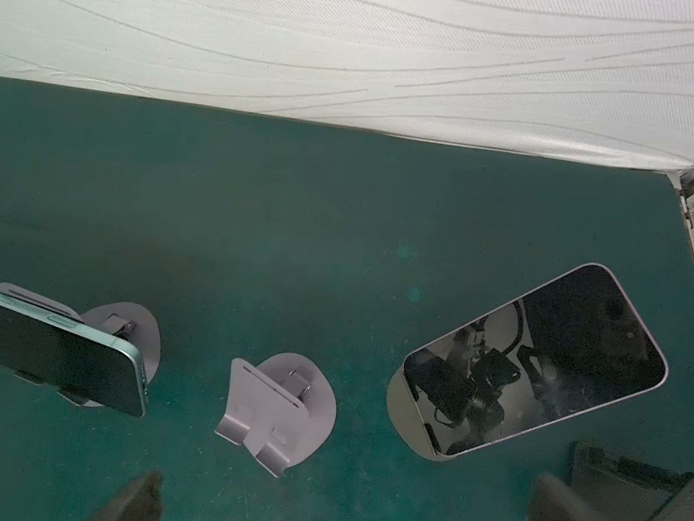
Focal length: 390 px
Question: Does the point at (18, 392) appear deeper in the image than the purple phone at (533, 361)? Write 1 for yes and 0 for no.
Answer: 1

Question: Estimate the distance between the camera and the point at (546, 327). I need it in cm. Digits only.
Answer: 23.7

Question: whats closer to the camera the point at (450, 419) or the point at (76, 211)
Answer: point at (450, 419)

Question: How far back from the lens is the point at (599, 0) in cm? Digits only.
Answer: 31.9

Question: Tell me the distance from the camera to the point at (675, 291). I need it in cm. Digits only.
Answer: 39.9

Question: I'm wondering how far the purple phone at (533, 361) is from the point at (675, 291). I need it in cm. Digits only.
Answer: 27.5

Question: So how far away from us is the point at (497, 434) in this picture in cm? Digits only.
Answer: 24.7

